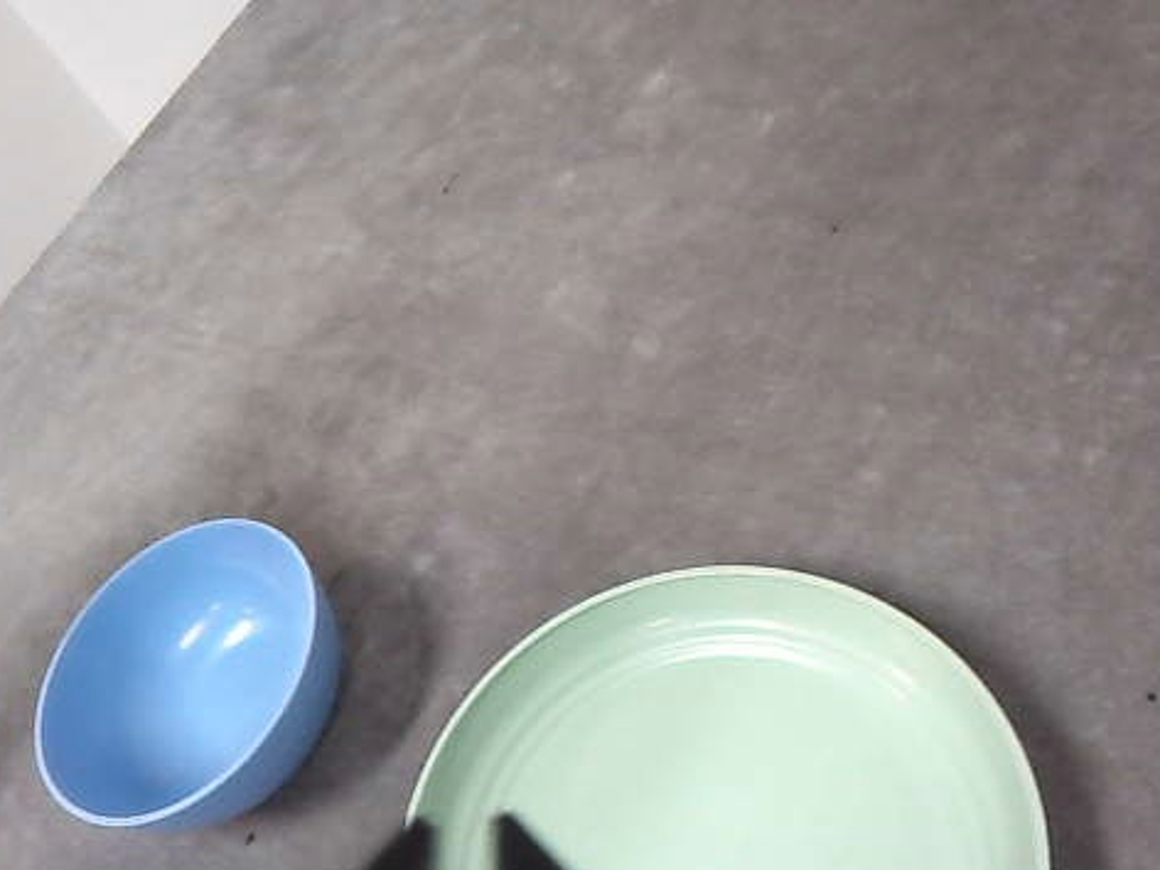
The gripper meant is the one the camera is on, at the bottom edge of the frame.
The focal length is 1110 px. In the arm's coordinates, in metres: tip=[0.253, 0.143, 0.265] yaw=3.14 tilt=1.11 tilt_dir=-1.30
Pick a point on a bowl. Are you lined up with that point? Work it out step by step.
Bowl: pixel (183, 674)
Going straight down, the gripper lands: below the image
Gap right in the image ≈ -0.253 m
Gap up in the image ≈ 0.224 m
Image right, in the arm's axes = (cos(yaw), sin(yaw)) = (cos(3.14), sin(3.14)) = (-1.000, 0.002)
Image up, in the arm's axes = (-sin(yaw), cos(yaw)) = (-0.002, -1.000)
Move = gap right · image right + gap up · image up = -0.253 · (-1.000, 0.002) + 0.224 · (-0.002, -1.000) = (0.253, -0.225) m
Goal = tip + move = (0.253, 0.143) + (0.253, -0.225) = (0.506, -0.082) m
Length of the move = √(0.253² + (-0.225)²) = 0.339 m
Lined up (within 0.02 m)? 0.339 ≥ 0.02, so no
